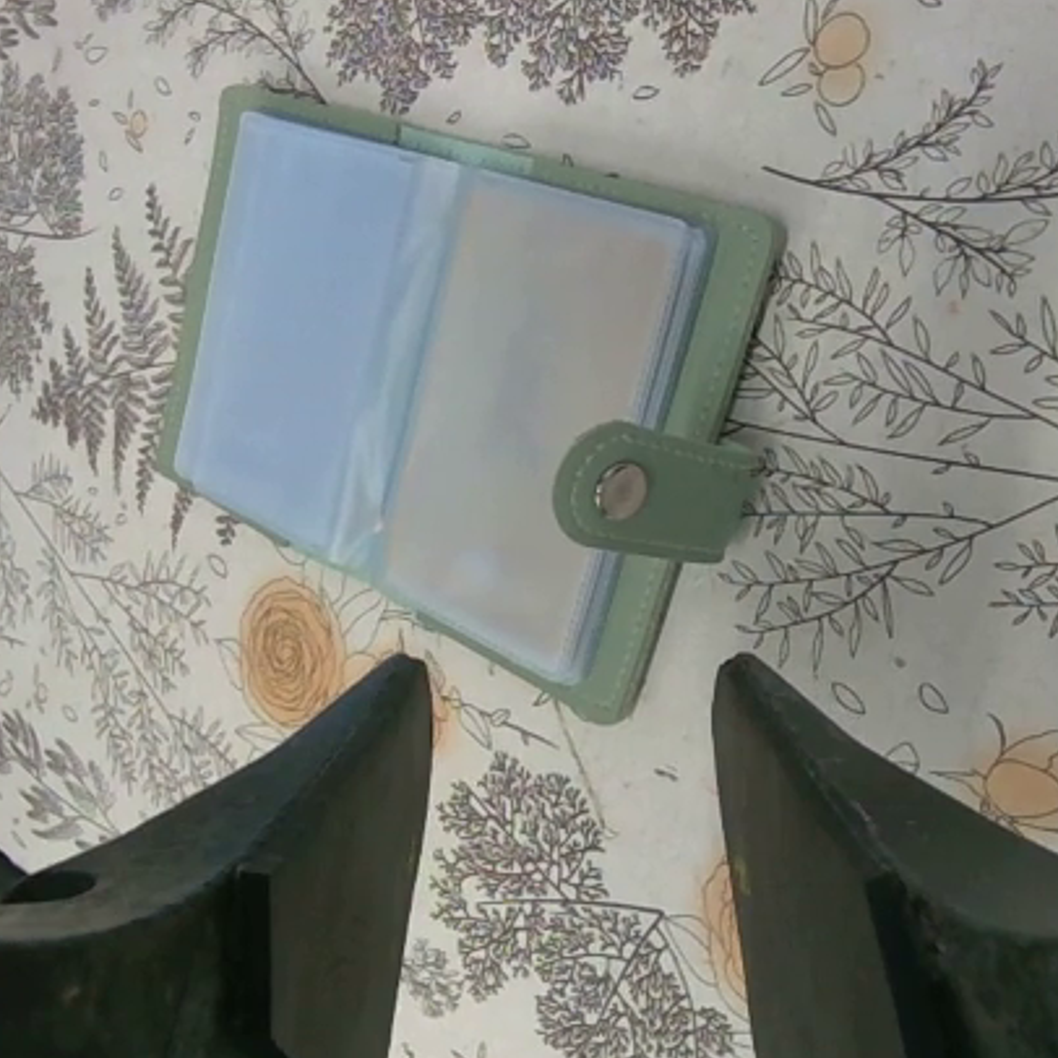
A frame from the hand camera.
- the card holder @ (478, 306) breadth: 0.100 m.
